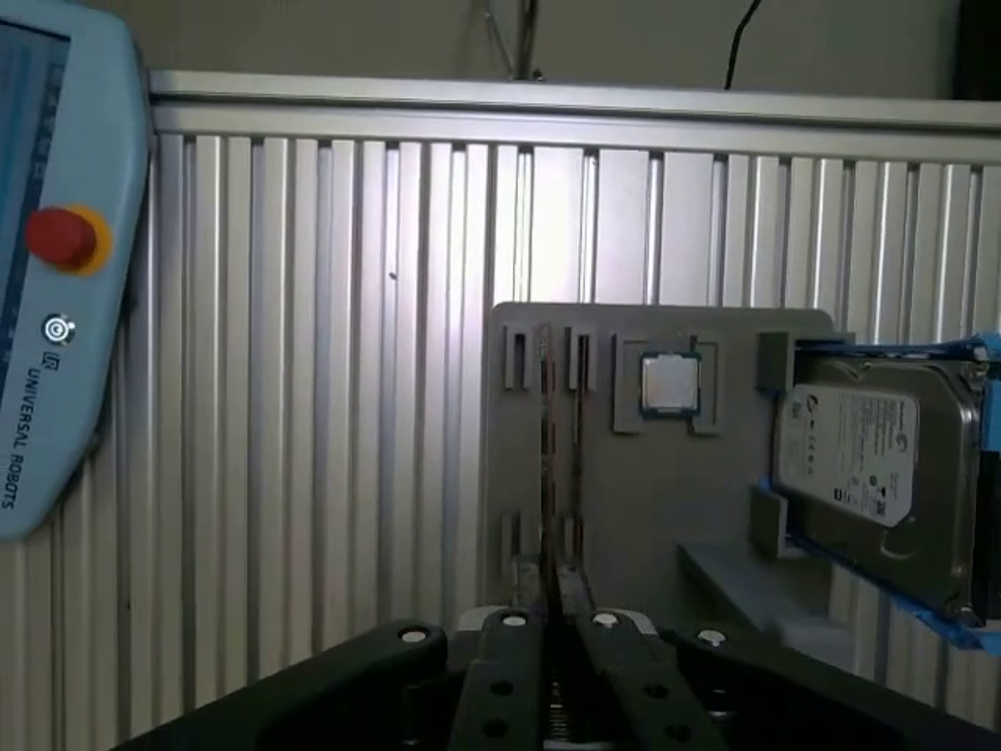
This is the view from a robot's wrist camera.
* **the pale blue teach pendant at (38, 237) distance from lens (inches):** 12.2
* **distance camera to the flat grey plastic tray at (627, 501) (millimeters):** 366
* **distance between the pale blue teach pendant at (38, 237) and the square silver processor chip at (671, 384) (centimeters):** 34.2
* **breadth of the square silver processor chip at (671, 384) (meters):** 0.033
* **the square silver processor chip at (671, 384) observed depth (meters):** 0.353
